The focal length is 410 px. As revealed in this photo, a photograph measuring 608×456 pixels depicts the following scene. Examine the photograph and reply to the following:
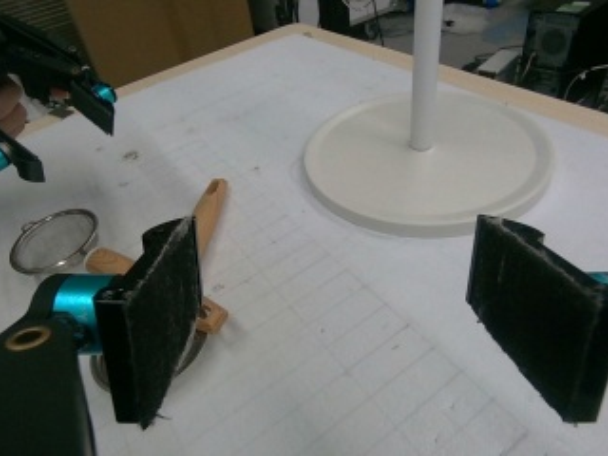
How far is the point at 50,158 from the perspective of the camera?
0.47 meters

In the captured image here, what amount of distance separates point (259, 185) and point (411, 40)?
7.286 ft

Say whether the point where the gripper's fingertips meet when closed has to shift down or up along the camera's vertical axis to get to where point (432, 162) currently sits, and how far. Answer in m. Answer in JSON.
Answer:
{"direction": "up", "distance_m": 0.061}

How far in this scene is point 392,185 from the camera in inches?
13.04

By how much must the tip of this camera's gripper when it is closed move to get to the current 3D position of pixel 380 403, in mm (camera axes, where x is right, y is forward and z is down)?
(34, 105, 86)

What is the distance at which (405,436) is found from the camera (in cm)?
20.4

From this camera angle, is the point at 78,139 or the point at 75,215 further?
the point at 78,139

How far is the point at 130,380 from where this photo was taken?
0.07 meters

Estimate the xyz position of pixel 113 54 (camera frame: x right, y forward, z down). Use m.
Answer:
(-0.802, 1.703, -0.731)

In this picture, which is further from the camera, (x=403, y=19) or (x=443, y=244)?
(x=403, y=19)

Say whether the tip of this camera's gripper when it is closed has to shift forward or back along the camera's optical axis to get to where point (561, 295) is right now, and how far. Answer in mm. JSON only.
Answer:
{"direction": "back", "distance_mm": 39}

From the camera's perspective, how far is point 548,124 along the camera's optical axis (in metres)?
0.38

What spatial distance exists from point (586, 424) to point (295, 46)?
589mm

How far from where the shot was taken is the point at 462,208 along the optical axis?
0.30m

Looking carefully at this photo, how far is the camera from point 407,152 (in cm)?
36.2

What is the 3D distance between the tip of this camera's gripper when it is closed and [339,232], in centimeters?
20.4

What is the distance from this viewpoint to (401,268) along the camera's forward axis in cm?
28.2

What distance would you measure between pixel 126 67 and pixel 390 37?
1.44m

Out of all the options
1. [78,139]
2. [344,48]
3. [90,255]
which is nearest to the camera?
[90,255]

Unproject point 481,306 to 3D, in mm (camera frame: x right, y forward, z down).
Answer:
(45, 106, 20)

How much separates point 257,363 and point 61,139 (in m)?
0.42

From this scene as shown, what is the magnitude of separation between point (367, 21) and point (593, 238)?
2.40 meters

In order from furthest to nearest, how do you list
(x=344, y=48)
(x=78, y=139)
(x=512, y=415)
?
(x=344, y=48)
(x=78, y=139)
(x=512, y=415)

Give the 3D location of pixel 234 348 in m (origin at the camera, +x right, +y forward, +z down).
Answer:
(-0.043, 0.253, 0.074)

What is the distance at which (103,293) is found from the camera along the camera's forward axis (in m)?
0.07

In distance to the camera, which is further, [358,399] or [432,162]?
[432,162]

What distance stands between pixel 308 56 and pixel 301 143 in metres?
0.24
